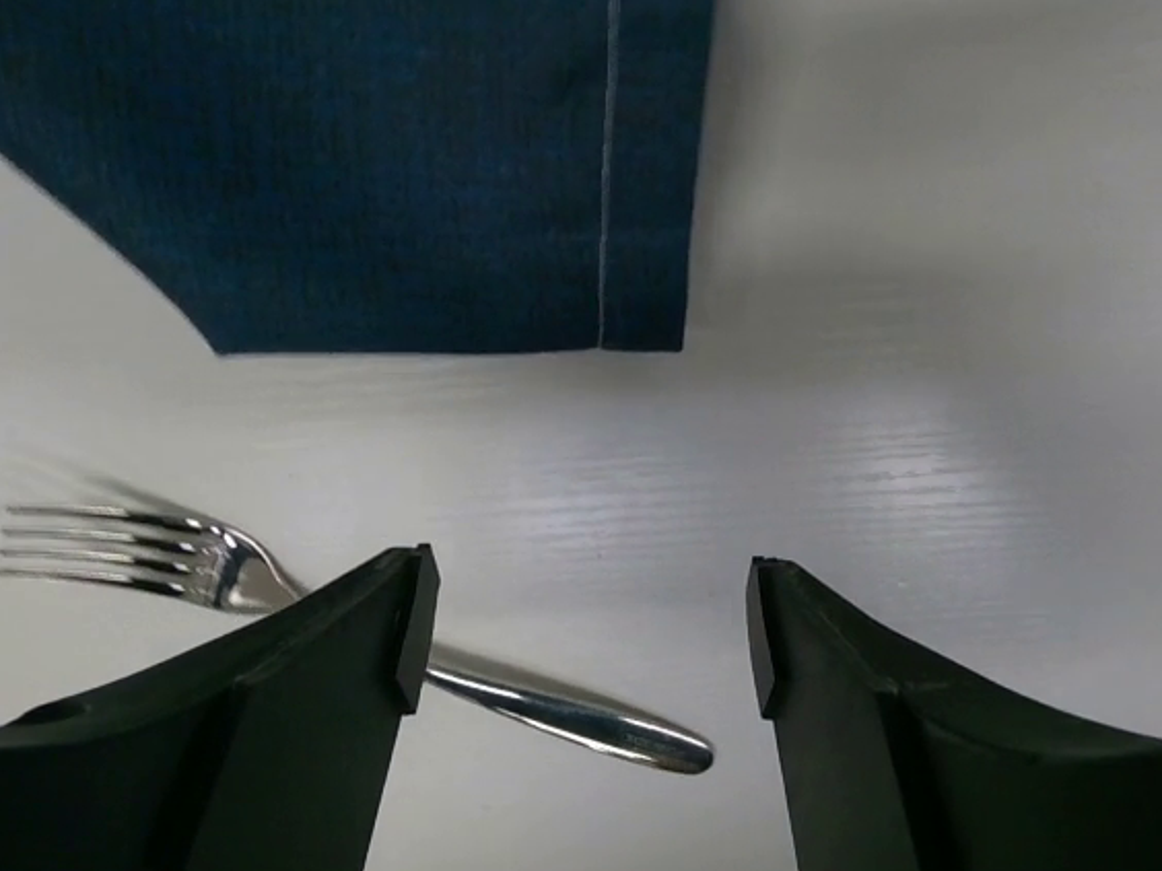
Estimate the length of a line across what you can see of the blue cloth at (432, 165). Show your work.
Actual size ≈ 12.0 cm
Edge pixels: (17, 165), (695, 165)
Size in pixels = 695 − 17 = 678 px
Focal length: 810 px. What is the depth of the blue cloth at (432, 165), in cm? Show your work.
Depth = focal length × actual size ÷ size in pixels = 810 × 12.0 ÷ 678 = 14.3 cm
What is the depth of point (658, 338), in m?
0.166
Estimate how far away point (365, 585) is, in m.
0.124
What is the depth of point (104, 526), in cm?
21.3
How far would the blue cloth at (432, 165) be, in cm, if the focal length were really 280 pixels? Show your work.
Depth = focal length × actual size ÷ size in pixels = 280 × 12.0 ÷ 678 = 5.0 cm
